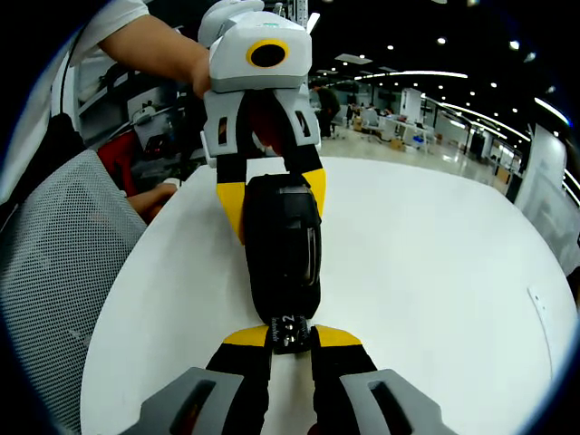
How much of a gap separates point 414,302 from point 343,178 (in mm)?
273

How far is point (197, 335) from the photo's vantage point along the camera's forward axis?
0.12 meters

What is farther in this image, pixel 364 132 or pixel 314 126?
pixel 364 132

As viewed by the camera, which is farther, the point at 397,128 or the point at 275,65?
the point at 397,128

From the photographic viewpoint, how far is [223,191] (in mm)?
130

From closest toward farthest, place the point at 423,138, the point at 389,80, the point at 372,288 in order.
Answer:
the point at 372,288 < the point at 423,138 < the point at 389,80

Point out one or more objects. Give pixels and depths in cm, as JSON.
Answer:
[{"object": "case", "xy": [283, 239], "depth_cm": 10.5}, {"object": "blade", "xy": [290, 331], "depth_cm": 11.4}]

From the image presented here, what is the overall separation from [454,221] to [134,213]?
0.54 meters

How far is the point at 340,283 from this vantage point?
0.556ft

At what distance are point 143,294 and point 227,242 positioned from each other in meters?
0.12

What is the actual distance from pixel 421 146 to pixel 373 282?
4.77 metres

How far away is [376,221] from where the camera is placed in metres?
0.25

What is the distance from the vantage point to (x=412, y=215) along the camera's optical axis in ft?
0.86

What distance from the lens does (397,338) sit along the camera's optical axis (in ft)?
0.39

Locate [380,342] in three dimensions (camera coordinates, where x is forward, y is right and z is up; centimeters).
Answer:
(12.0, 6.8, -8.7)

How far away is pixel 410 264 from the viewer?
0.601 feet

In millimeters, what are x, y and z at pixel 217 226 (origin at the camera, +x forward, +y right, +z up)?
(239, -99, 5)

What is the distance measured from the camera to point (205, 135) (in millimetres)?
126
